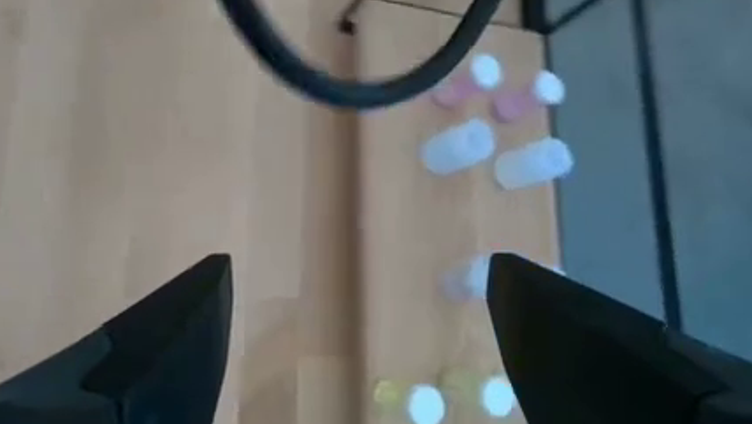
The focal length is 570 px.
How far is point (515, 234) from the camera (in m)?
0.503
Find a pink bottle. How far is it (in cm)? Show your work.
Location: (517, 102)
Edges: (494, 115), (562, 81)
Span in pixels = sqrt((562 - 494)^2 + (115 - 81)^2) = 76 px
Physical span: about 6.5 cm
Depth = focal length * physical span / span in pixels = 570 * 6.5 / 76 = 48.8 cm
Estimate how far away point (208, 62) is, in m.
0.488
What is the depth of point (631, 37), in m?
2.000
